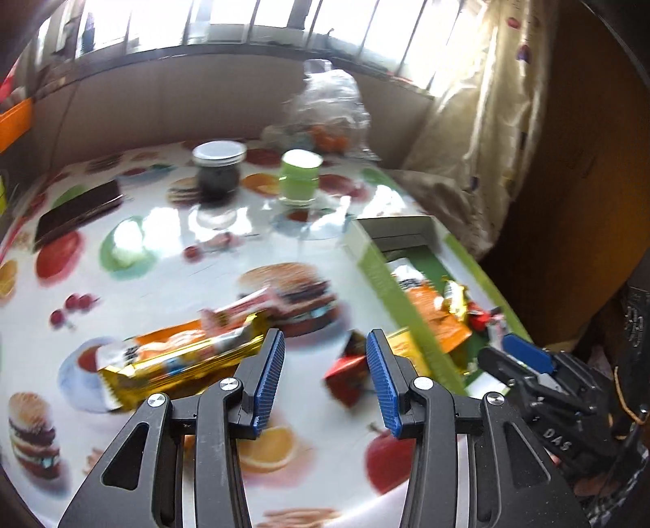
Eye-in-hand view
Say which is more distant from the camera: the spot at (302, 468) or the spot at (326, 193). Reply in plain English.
Probably the spot at (326, 193).
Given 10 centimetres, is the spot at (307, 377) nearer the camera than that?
no
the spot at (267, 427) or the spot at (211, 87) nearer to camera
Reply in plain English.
It's the spot at (267, 427).
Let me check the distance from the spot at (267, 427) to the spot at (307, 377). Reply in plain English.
They're about 5.1 centimetres apart.
